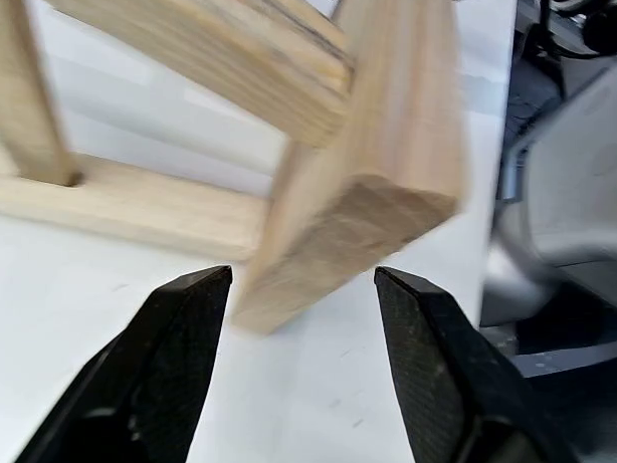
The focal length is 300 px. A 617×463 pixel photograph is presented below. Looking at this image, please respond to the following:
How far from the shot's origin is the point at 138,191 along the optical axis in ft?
0.58

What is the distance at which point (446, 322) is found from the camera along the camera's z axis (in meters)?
0.06

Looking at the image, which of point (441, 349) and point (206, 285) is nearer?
point (441, 349)

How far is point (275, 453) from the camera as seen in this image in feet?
0.50

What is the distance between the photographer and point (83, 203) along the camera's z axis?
6.53 inches

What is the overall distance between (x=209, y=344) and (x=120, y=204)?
126mm

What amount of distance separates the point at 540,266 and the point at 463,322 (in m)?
0.26

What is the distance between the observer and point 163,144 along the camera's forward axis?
0.735 ft

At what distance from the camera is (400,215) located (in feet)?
0.23

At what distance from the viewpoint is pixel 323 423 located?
165 millimetres

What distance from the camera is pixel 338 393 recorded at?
175mm

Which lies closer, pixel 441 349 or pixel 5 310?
pixel 441 349

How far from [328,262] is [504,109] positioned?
1.326 feet

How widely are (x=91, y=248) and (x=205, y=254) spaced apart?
0.06m

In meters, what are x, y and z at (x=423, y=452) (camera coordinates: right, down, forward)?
(0.025, 0.048, 0.063)

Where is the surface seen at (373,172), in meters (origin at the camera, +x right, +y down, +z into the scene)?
(0.013, -0.012, 0.062)

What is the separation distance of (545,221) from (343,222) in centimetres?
25.4

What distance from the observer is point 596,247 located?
213 mm

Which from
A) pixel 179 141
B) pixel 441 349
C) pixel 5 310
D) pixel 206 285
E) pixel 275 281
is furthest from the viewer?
pixel 179 141

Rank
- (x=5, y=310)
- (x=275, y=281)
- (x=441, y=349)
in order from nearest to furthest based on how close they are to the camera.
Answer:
(x=441, y=349)
(x=275, y=281)
(x=5, y=310)

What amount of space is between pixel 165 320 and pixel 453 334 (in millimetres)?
59

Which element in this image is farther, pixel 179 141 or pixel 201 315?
pixel 179 141

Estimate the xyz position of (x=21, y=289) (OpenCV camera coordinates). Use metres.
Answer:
(-0.146, 0.030, 0.154)
